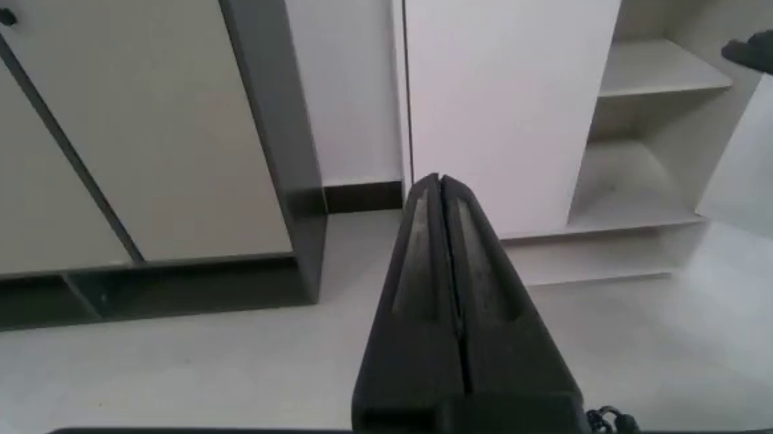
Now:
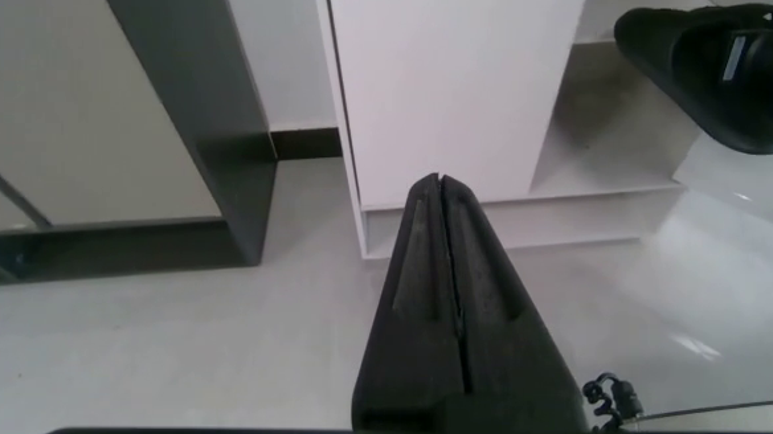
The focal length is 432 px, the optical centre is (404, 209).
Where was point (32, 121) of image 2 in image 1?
[154, 166]
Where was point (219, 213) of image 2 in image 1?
[290, 249]
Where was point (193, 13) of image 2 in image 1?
[281, 82]
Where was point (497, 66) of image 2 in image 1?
[537, 114]
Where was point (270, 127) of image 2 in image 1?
[324, 183]
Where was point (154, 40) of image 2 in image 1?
[260, 99]
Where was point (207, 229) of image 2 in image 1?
[274, 269]
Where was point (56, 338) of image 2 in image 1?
[133, 370]
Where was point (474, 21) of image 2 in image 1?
[519, 78]
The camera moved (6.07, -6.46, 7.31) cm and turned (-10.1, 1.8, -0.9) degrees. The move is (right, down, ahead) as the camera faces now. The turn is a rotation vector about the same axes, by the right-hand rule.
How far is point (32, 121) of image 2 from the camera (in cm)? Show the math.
In image 1: (154, 166)
Lens distortion: small
Corrected for the turn = (154, 166) rotated by (10.1, -1.8, 0.9) degrees = (128, 81)
Disparity in x = 128 − 32 = 96 px
Pixels from centre = 128 − 404 = -276 px
Depth = (focal length × move right − pixels from centre × move ahead) ÷ disparity = (432 × 6.07 − (-276) × 7.31) ÷ 96 = (2622.24 − (-2017.56)) ÷ 96 = 4639.8 ÷ 96 = 48.3 cm
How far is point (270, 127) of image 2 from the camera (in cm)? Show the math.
In image 1: (324, 183)
Lens distortion: small
Corrected for the turn = (324, 183) rotated by (10.1, -1.8, 0.9) degrees = (309, 103)
Disparity in x = 309 − 270 = 39 px
Pixels from centre = 309 − 404 = -95 px
Depth = (focal length × move right − pixels from centre × move ahead) ÷ disparity = (432 × 6.07 − (-95) × 7.31) ÷ 39 = (2622.24 − (-694.45)) ÷ 39 = 3316.69 ÷ 39 = 85.0 cm
